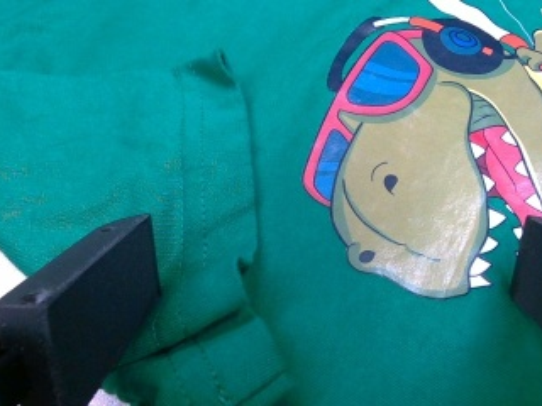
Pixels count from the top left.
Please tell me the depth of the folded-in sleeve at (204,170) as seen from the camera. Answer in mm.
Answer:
Roughly 100 mm
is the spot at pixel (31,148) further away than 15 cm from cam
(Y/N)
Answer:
N
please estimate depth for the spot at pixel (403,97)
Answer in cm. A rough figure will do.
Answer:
Roughly 12 cm
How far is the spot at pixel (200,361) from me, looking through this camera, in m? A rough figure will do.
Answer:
Roughly 0.08 m
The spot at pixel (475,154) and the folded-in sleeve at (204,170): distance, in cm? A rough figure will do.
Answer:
Roughly 8 cm
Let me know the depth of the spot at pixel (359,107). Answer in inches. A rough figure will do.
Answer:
Roughly 5 in
